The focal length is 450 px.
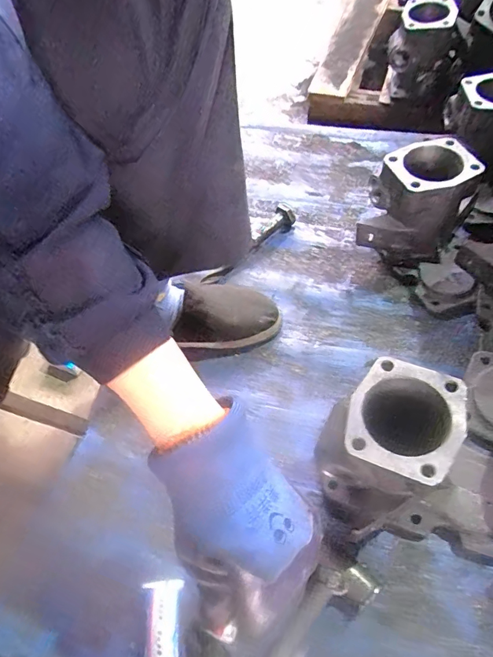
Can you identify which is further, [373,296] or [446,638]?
[373,296]

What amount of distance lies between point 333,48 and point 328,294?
2.395ft

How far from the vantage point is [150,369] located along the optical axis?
0.914 feet

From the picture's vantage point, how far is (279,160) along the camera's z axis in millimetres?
819

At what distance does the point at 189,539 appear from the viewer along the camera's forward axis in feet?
0.865

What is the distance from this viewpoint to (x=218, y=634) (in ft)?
0.908

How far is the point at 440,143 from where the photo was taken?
22.58 inches

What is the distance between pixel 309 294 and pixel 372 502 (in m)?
0.310

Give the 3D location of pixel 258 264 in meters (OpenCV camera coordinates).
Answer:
(0.019, -0.094, 0.673)

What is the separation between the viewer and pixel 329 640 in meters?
0.382

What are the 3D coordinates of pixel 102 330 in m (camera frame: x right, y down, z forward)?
(-0.087, 0.002, 0.275)

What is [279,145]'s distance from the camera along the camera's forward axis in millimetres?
839

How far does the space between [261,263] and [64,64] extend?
16.25 inches

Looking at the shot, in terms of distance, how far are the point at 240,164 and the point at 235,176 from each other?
0.036 feet

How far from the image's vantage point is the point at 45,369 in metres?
0.768

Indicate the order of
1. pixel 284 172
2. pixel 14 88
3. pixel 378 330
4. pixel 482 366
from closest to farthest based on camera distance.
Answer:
pixel 14 88 → pixel 482 366 → pixel 378 330 → pixel 284 172

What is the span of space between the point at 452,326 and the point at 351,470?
0.279 metres

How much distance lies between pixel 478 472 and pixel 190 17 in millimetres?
446

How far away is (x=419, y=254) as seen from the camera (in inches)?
23.80

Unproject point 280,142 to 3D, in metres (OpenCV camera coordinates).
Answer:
(0.063, -0.339, 0.843)

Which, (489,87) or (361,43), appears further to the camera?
(361,43)

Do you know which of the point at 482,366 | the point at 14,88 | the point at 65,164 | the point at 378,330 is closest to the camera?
the point at 14,88

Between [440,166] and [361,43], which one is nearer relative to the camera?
[440,166]
